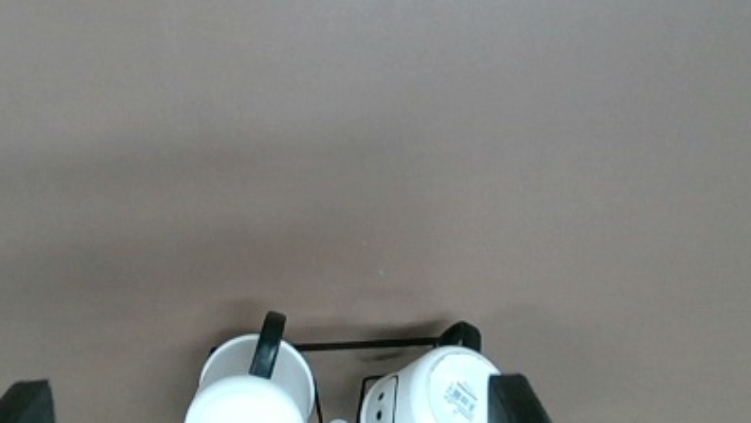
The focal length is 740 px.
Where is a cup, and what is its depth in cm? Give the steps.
Pixel: (247, 418)
Edges: (200, 385), (308, 421)
Size in pixels = √((308 - 200)² + (421 - 385)²) = 114 px
Real size ≈ 8.1 cm
Depth = focal length · real size / size in pixels = 740 · 8.1 / 114 = 52.6 cm
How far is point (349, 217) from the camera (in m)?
0.647
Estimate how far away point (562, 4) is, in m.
0.619
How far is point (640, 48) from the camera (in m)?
0.623
